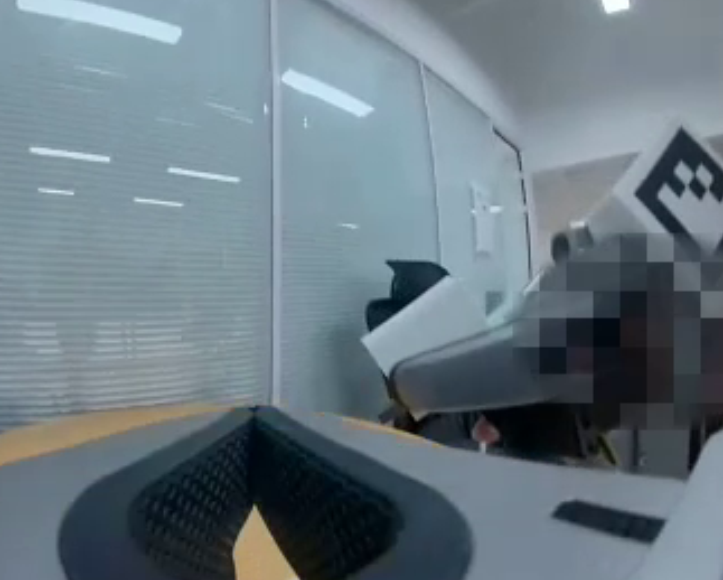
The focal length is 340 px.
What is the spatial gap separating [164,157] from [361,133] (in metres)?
0.88

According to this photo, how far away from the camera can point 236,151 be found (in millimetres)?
932

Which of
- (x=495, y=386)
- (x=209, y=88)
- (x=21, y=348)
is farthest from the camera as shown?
(x=209, y=88)

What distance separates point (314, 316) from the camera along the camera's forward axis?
1.19 m

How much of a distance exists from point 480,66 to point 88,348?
3.31 meters

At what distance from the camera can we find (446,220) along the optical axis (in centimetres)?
192.6

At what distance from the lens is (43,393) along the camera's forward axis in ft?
1.85

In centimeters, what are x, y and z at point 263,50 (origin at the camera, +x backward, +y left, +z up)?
(-99.1, 30.3, 85.9)

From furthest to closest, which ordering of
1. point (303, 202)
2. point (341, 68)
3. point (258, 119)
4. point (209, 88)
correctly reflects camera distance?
point (341, 68) → point (303, 202) → point (258, 119) → point (209, 88)

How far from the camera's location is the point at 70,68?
0.53m

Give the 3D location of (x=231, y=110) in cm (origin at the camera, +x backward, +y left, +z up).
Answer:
(-91.3, 38.4, 56.9)

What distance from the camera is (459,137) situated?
2140mm

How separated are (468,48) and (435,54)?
2.512 ft

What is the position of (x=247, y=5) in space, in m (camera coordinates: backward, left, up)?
(-0.931, 0.348, 1.045)

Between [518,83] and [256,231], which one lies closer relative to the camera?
[256,231]

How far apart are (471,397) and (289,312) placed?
0.99 metres

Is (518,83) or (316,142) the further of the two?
(518,83)

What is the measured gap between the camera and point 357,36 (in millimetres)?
1387

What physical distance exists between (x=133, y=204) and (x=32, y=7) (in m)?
0.66

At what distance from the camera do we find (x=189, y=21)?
2.530 feet

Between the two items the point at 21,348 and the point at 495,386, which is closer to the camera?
the point at 495,386

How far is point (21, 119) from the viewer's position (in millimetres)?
463

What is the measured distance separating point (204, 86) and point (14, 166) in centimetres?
60.8
